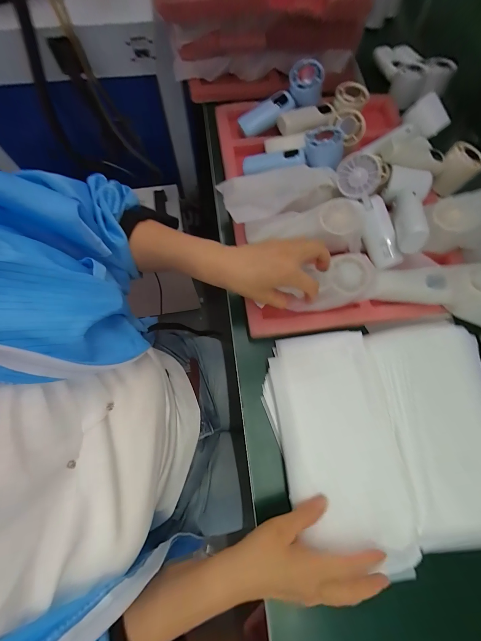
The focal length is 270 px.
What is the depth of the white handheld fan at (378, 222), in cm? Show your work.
Edge pixels: (355, 152), (380, 269)
Physical size ≈ 16.5 cm
Size in the image = √((380 − 355)² + (269 − 152)²) = 120 px
Depth = focal length × physical size / size in the image = 270 × 16.5 / 120 = 37.1 cm
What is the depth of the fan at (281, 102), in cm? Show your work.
Edge pixels: (245, 136), (320, 63)
Physical size ≈ 18.7 cm
Size in the image = √((320 − 245)² + (136 − 63)²) = 105 px
Depth = focal length × physical size / size in the image = 270 × 18.7 / 105 = 48.1 cm
